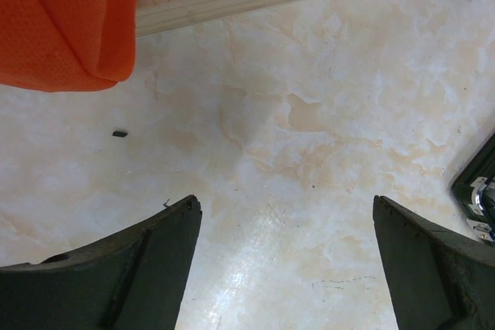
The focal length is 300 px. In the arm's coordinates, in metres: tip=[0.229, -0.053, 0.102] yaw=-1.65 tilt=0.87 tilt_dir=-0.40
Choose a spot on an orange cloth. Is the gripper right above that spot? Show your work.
Orange cloth: pixel (63, 40)
Spot straight below the gripper: (245, 183)
Offset right in the image ≈ -0.091 m
Offset up in the image ≈ 0.066 m
Image right, in the arm's axes = (cos(yaw), sin(yaw)) = (cos(-1.65), sin(-1.65)) = (-0.079, -0.997)
Image up, in the arm's axes = (-sin(yaw), cos(yaw)) = (0.997, -0.079)
Move = offset right × image right + offset up × image up = -0.091 × (-0.079, -0.997) + 0.066 × (0.997, -0.079) = (0.073, 0.086) m
Target = tip + move = (0.229, -0.053) + (0.073, 0.086) = (0.302, 0.033) m
Distance to move = √(0.073² + 0.086²) = 0.113 m
Lined up (within 0.02 m)? 0.113 ≥ 0.02, so no
